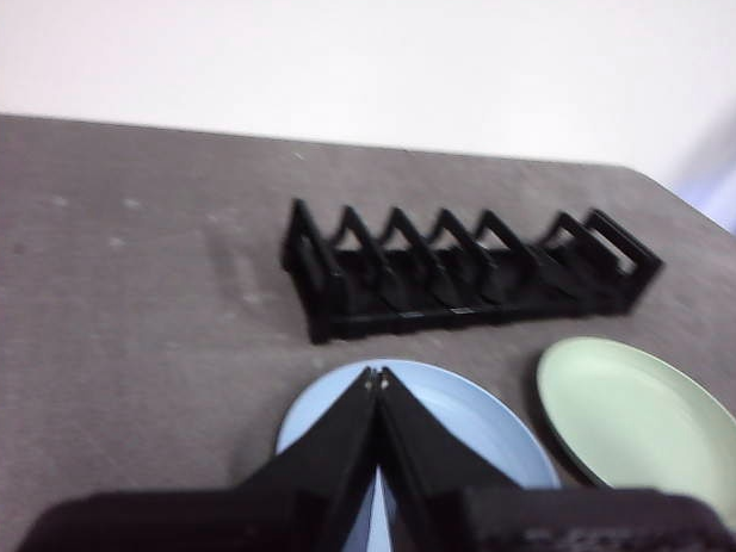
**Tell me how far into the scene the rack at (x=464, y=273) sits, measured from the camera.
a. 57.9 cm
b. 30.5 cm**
a

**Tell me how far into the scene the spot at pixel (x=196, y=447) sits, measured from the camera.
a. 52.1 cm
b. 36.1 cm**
b

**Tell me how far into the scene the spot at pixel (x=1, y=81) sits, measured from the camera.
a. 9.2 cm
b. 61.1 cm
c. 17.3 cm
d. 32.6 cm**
b

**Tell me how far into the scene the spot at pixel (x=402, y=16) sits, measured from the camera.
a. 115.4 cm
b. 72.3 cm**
b

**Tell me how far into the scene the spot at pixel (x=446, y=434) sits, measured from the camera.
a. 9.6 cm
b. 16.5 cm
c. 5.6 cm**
a

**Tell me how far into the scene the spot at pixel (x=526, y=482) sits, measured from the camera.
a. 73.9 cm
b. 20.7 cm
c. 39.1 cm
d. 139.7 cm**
c

